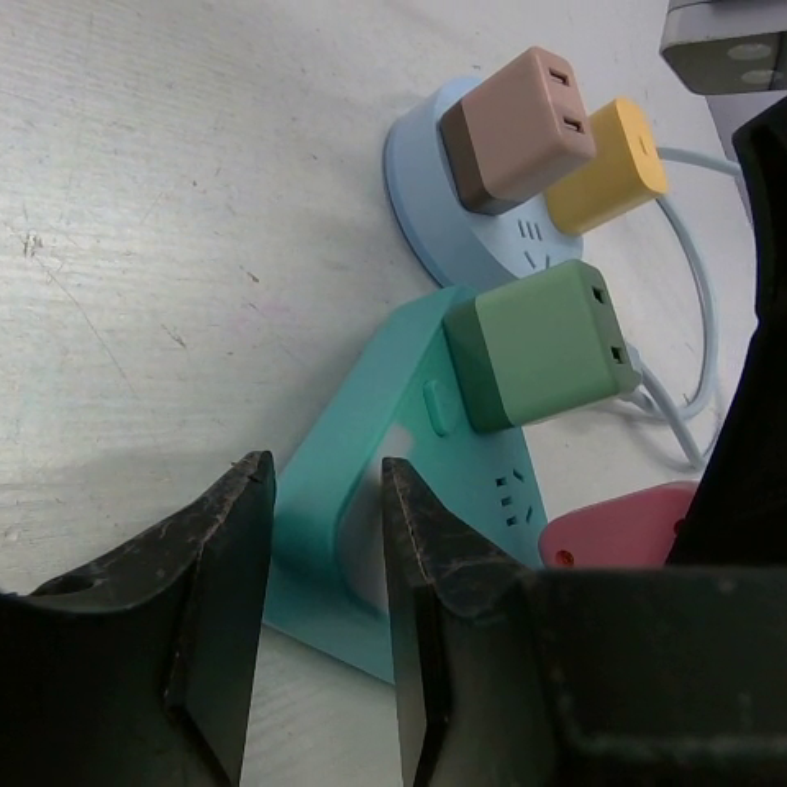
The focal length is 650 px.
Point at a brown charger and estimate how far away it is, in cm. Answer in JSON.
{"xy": [520, 128], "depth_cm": 21.8}
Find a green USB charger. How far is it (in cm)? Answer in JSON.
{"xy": [536, 353], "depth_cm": 18.1}
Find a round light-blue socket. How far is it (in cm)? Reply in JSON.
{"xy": [471, 222], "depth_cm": 24.2}
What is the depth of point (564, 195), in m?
0.278
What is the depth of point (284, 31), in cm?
24.8
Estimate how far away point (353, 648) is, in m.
0.161
